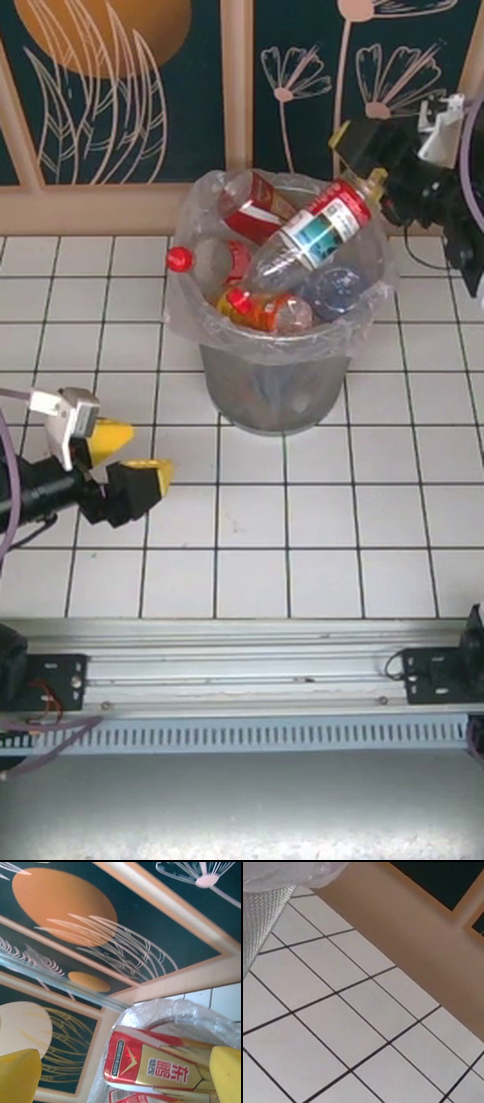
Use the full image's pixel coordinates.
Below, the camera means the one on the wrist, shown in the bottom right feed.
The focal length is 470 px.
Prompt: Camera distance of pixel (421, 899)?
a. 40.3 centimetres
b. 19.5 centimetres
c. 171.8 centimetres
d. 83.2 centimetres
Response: d.

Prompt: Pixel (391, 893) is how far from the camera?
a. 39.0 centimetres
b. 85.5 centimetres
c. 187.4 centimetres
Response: b.

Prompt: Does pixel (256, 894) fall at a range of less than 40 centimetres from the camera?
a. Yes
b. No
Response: a.

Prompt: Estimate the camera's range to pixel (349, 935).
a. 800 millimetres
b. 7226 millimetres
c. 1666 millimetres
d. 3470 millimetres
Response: a.

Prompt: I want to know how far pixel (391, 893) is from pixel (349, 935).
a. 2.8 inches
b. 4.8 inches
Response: b.

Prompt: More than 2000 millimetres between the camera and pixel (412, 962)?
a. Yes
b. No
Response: b.

